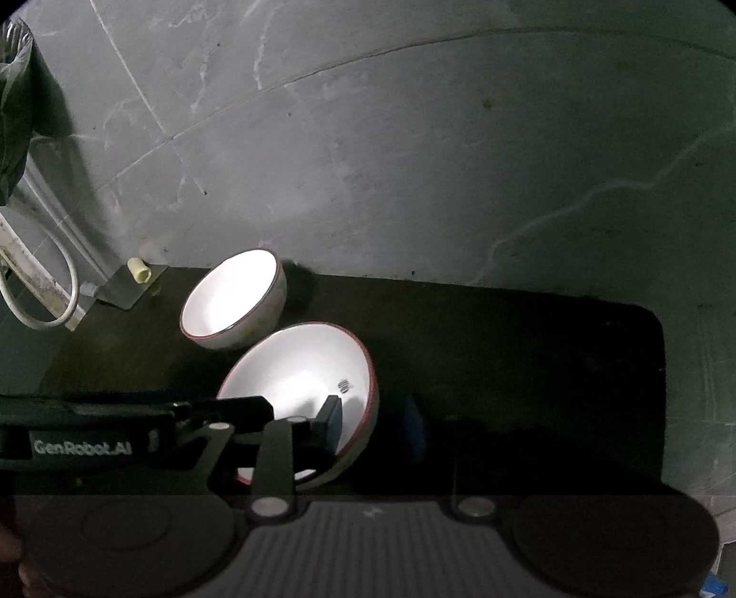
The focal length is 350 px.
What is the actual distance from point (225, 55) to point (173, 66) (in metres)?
0.05

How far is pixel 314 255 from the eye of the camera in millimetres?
264

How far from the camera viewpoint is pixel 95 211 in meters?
0.40

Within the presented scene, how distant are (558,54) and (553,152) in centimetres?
4.6

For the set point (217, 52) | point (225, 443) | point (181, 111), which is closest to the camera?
point (225, 443)

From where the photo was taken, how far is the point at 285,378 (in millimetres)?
185

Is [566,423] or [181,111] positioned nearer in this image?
[566,423]

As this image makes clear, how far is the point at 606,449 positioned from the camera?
117mm

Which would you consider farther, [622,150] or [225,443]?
[622,150]

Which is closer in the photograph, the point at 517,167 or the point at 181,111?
the point at 517,167

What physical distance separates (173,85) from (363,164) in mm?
148

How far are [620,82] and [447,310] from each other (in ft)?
0.51

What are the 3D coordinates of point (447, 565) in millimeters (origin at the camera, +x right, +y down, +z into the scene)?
(11, 36, 37)

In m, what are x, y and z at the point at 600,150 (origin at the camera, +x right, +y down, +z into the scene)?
(0.098, -0.065, 0.118)

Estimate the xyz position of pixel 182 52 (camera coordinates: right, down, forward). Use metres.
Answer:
(-0.115, -0.155, 0.159)

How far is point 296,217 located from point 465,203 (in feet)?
0.39

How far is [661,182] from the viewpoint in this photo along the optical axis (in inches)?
4.32

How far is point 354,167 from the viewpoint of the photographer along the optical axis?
0.19 meters

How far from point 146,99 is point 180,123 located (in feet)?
0.14

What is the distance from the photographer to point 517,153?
0.461 feet

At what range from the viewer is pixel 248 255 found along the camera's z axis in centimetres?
26.1

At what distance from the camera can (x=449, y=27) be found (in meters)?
0.11

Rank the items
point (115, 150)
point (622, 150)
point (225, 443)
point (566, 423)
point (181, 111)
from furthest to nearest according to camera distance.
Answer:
point (115, 150) > point (181, 111) > point (566, 423) > point (622, 150) > point (225, 443)
